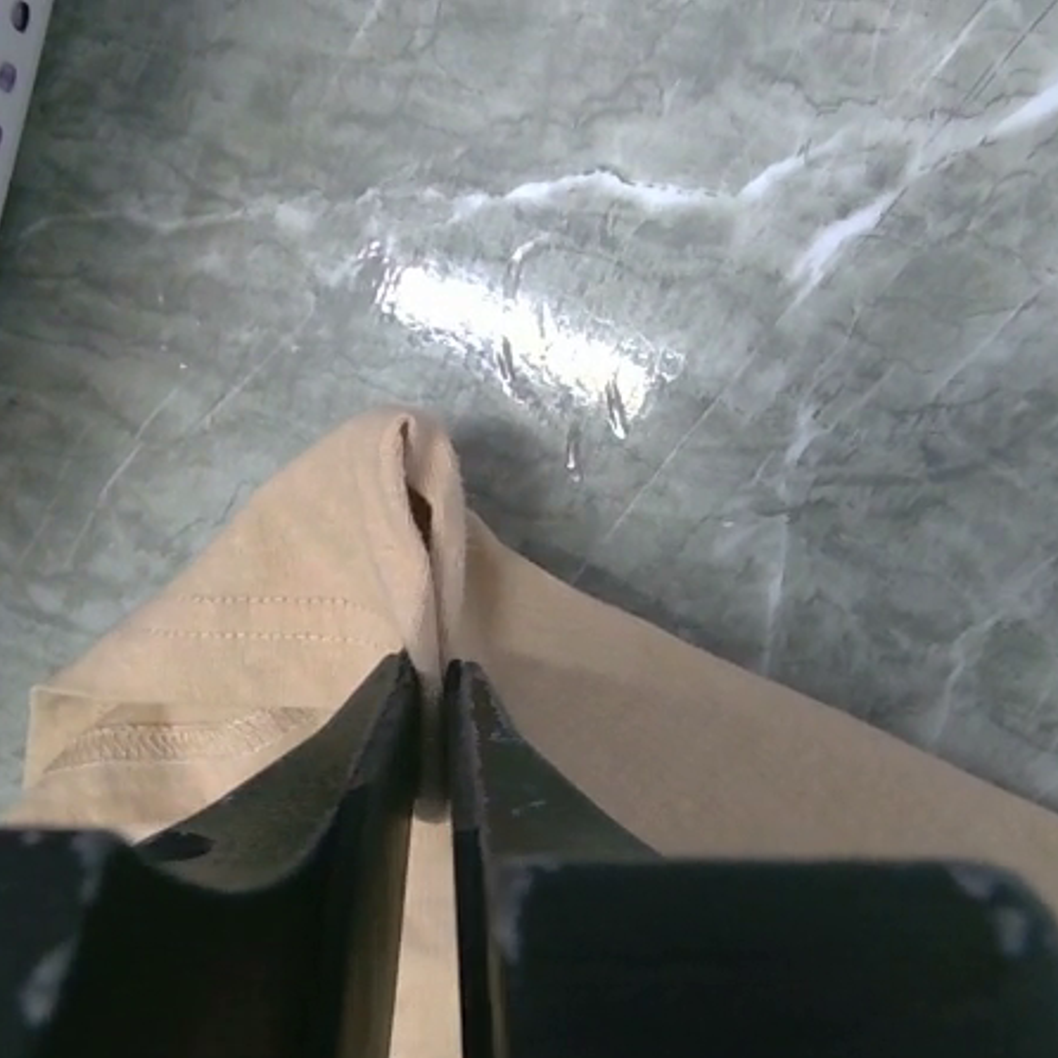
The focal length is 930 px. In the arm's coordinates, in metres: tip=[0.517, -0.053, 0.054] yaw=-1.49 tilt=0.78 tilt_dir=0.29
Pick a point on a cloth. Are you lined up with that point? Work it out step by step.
Cloth: at (359, 561)
Spot straight below the gripper: (465, 647)
Error right in the image: about -0.020 m
Error up in the image: about 0.017 m
Image right, in the arm's axes = (cos(yaw), sin(yaw)) = (cos(-1.49), sin(-1.49)) = (0.081, -0.997)
Image up, in the arm's axes = (-sin(yaw), cos(yaw)) = (0.997, 0.081)
Move = error right * image right + error up * image up = -0.020 * (0.081, -0.997) + 0.017 * (0.997, 0.081) = (0.015, 0.021) m
New position = tip + move = (0.517, -0.053) + (0.015, 0.021) = (0.532, -0.032) m
Distance to move = sqrt(0.015^2 + 0.021^2) = 0.026 m
Lined up (within 0.02 m)? 0.026 >= 0.02, so no
